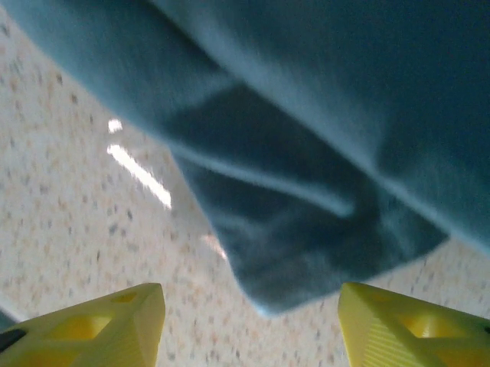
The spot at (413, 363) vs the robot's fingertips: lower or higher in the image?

lower

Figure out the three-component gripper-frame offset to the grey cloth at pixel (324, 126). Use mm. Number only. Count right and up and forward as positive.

+22, +48, +22

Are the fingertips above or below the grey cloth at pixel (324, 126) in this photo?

below

